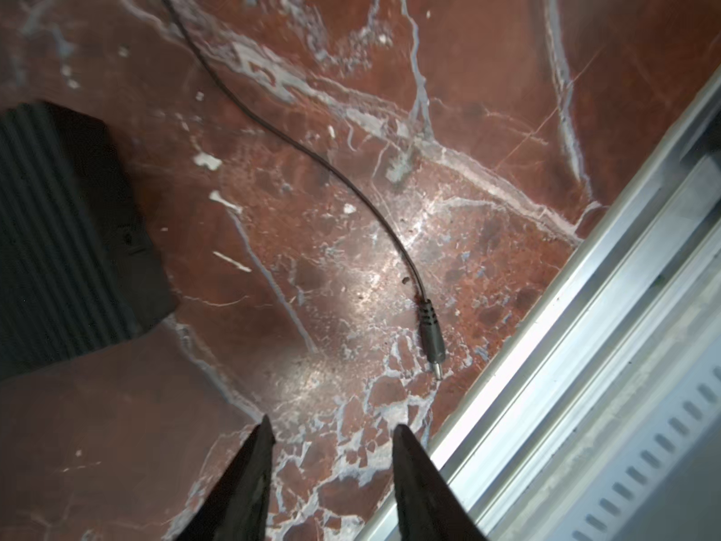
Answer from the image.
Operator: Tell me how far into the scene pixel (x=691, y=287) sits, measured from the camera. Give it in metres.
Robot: 0.164 metres.
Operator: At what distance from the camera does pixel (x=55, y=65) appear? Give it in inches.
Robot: 3.6 inches.
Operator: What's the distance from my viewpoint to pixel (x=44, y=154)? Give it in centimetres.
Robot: 7.3 centimetres.
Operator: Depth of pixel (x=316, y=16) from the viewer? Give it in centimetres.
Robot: 10.6 centimetres.
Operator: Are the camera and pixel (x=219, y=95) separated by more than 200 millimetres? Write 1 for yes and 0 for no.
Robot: 0
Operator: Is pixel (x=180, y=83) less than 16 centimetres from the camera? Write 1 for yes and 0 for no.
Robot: 1
